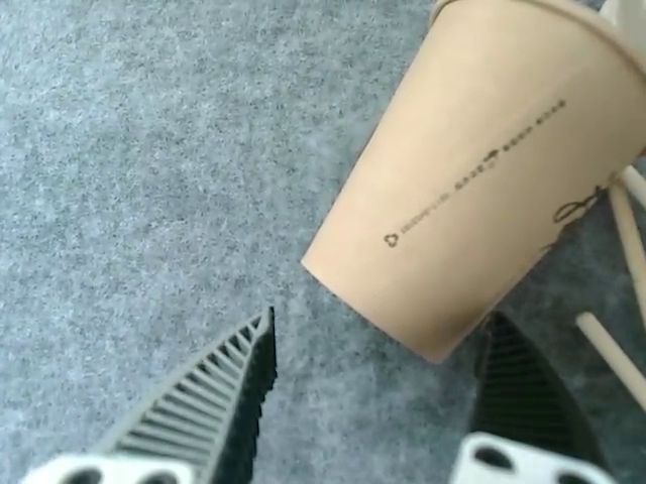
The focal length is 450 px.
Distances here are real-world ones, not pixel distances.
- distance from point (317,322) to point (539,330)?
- Somewhere around 7.6 centimetres.
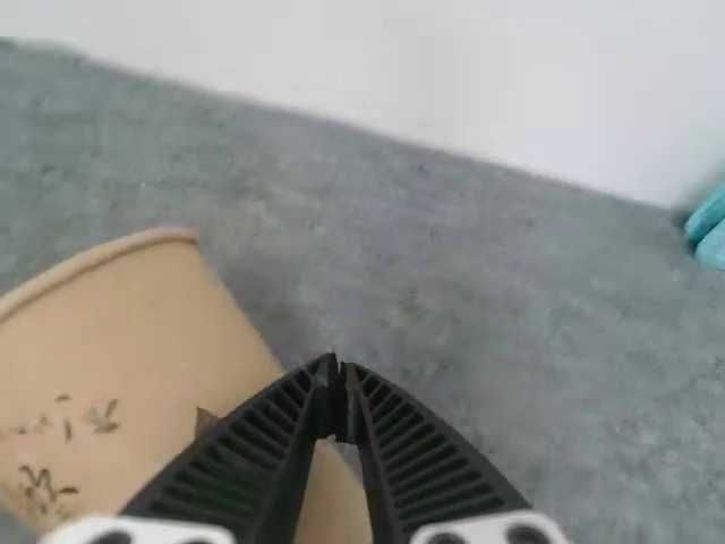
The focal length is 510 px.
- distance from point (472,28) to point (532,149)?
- Somewhere around 9.0 centimetres.
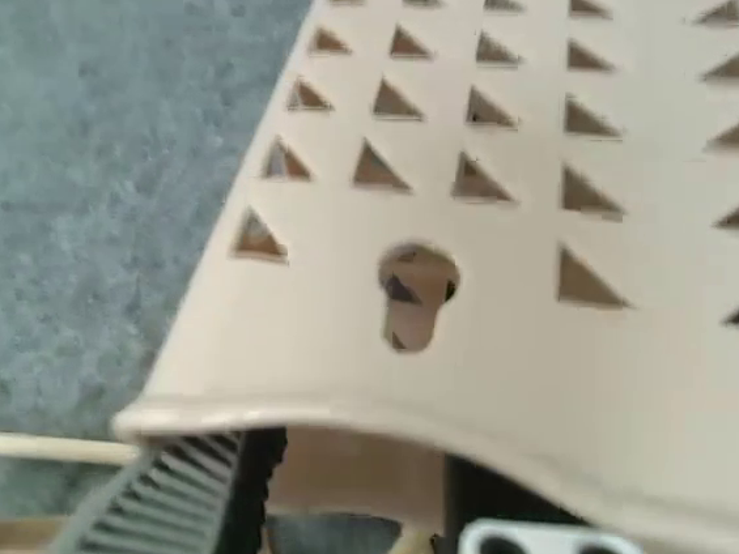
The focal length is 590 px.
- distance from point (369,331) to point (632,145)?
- Somewhere around 6.5 centimetres.
